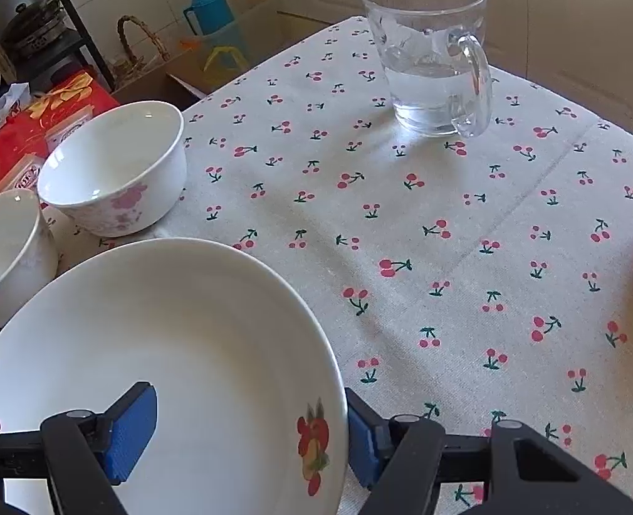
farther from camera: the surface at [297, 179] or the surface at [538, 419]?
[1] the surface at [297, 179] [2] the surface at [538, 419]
[1] the surface at [297, 179]
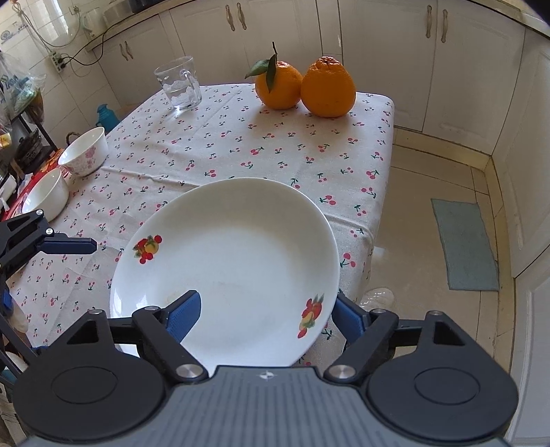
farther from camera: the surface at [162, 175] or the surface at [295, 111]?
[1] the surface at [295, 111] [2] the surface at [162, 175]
[1] the surface at [295, 111]
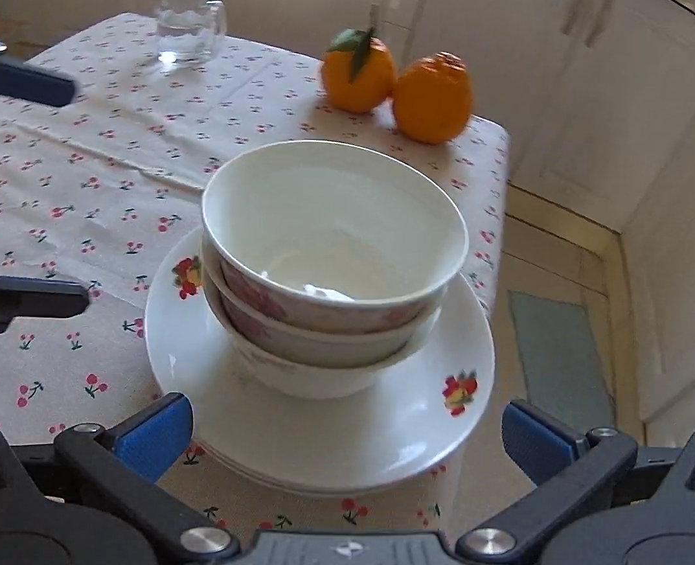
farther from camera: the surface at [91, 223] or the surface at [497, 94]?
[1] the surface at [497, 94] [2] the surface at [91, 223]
[1] the surface at [497, 94]
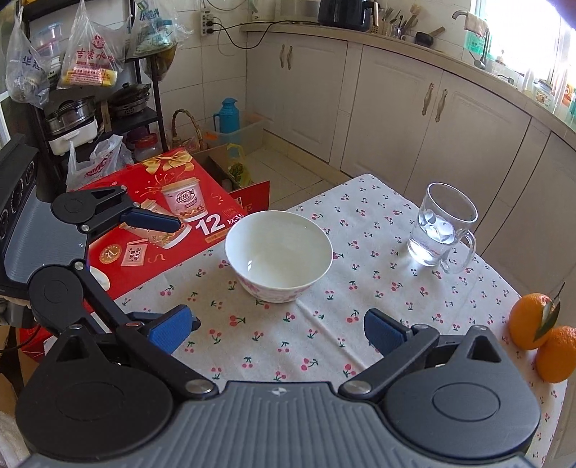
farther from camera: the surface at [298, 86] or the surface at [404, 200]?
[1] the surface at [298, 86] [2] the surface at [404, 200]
[1] the surface at [298, 86]
